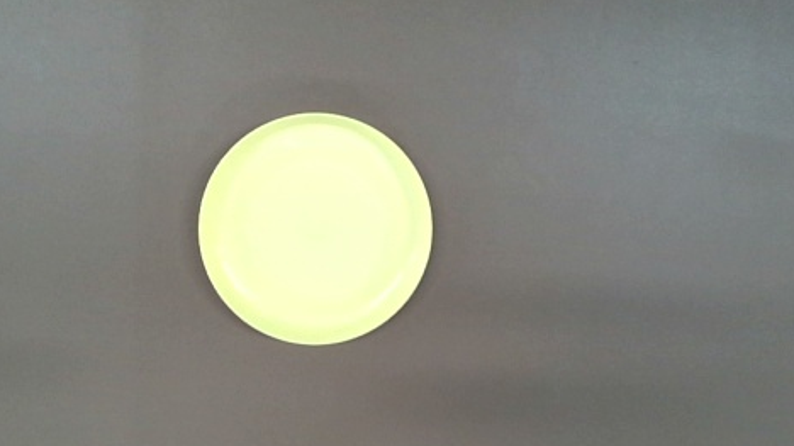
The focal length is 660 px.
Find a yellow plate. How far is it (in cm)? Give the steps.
Position in the image: (313, 212)
Opposite edges: (199, 228), (431, 228)
Size in pixels = 431 - 199 = 232 px
Actual size ≈ 18.6 cm
Distance = focal length × actual size / size in pixels = 660 × 18.6 / 232 = 52.9 cm
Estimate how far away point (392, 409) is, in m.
0.571
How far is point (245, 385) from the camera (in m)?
0.564
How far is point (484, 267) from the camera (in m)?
0.547
